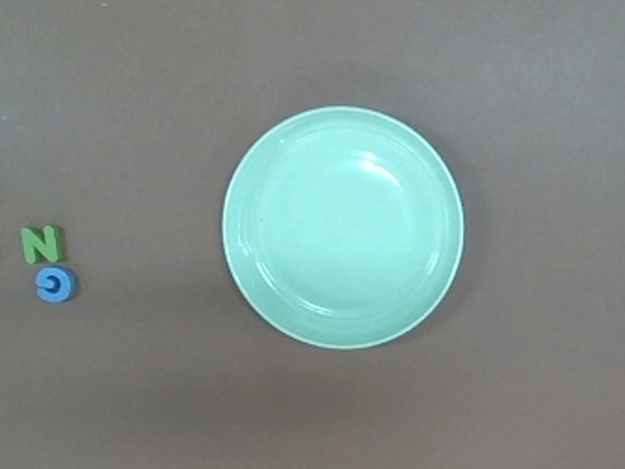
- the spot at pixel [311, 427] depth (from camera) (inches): 25.2
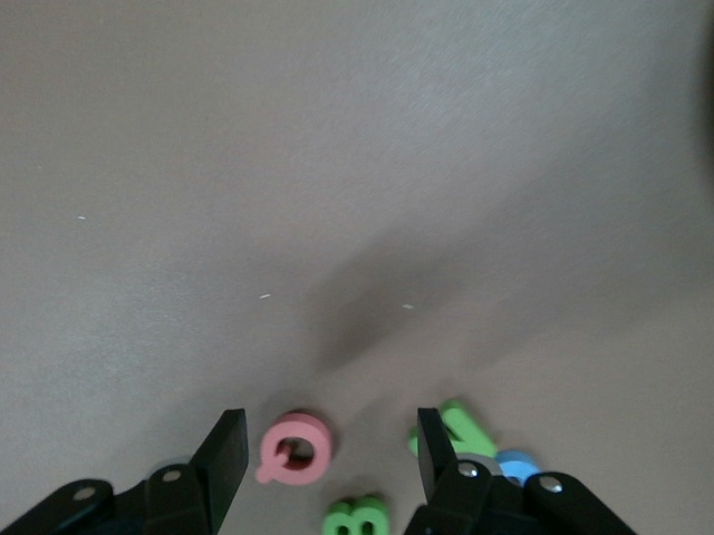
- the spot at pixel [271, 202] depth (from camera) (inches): 7.4
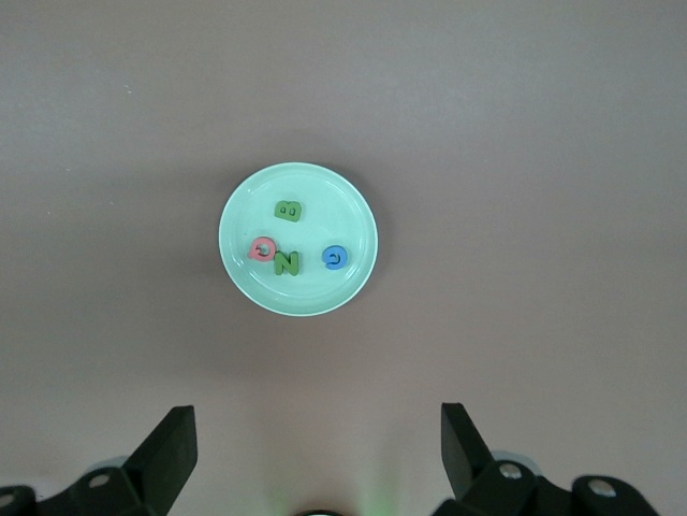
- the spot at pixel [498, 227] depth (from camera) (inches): 21.0
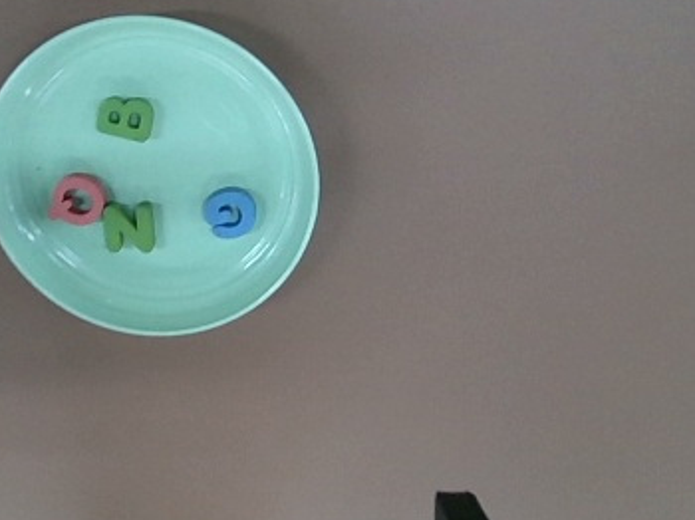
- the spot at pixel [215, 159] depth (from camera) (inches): 17.8
